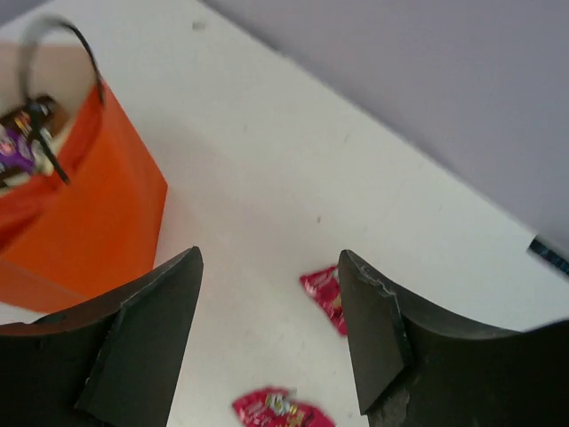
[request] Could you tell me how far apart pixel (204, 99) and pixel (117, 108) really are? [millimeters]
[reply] Straight line: 289 millimeters.
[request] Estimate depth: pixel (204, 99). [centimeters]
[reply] It's about 62.2 centimeters away.
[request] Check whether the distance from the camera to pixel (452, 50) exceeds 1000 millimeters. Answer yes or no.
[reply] No.
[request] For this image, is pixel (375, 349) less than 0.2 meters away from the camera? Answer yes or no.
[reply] Yes.
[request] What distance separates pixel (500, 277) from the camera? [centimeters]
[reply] I'd estimate 51.7 centimeters.
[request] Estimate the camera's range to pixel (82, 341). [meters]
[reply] Pixel (82, 341) sits about 0.062 meters away.
